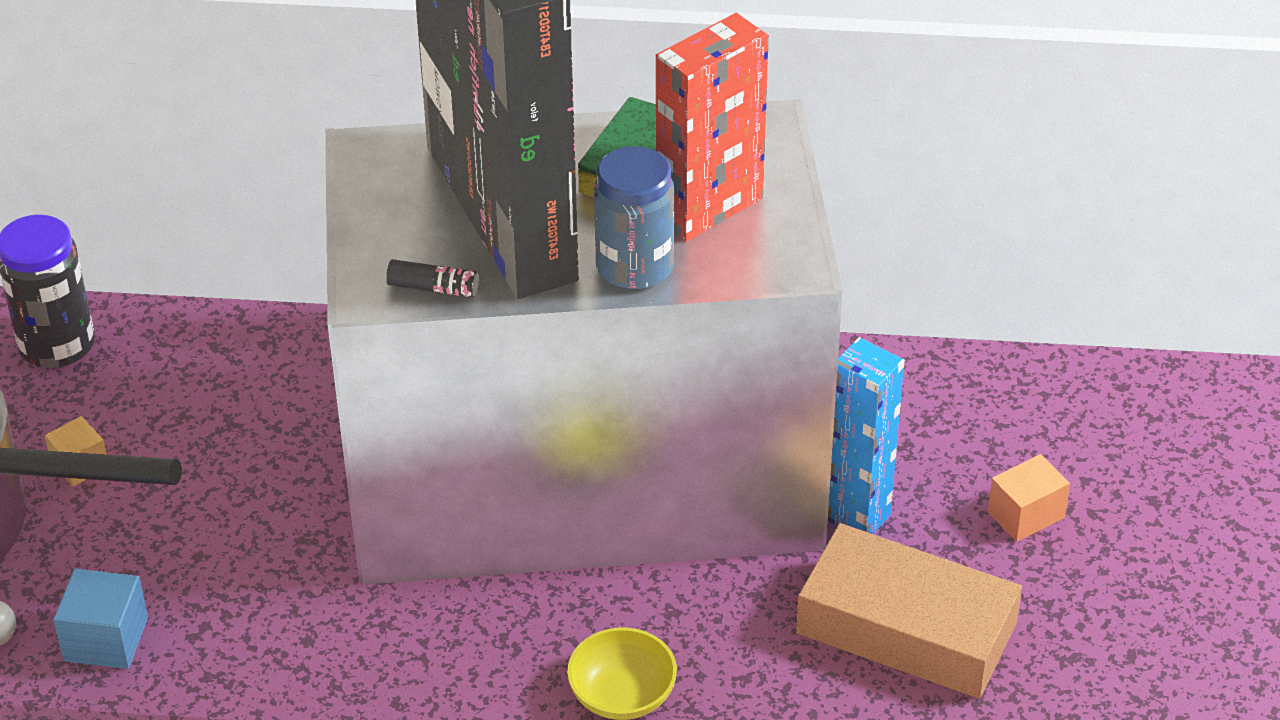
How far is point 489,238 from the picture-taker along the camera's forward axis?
83.18 inches

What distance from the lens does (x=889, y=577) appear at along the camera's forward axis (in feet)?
7.28

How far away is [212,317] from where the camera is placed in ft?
8.27

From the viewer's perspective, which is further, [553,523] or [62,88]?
[62,88]

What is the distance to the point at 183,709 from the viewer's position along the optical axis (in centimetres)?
218.8

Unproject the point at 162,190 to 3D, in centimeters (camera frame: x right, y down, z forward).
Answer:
(-51.5, -18.3, 286.8)

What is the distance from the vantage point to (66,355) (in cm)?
245.8

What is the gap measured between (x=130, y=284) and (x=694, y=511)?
967 mm

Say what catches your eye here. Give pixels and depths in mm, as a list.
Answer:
- bowl (622, 673): 2206 mm
- box (713, 121): 2069 mm

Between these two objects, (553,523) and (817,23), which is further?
(817,23)

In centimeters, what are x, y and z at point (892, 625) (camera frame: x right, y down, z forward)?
(20.7, 21.8, 218.2)

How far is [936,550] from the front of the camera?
7.565ft

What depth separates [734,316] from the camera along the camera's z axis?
6.885 feet

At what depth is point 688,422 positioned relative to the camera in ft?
7.15

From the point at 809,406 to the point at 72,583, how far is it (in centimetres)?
62.9

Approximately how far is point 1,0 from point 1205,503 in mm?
1299

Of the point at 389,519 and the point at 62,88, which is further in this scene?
the point at 62,88

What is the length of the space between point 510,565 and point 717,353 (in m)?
0.30
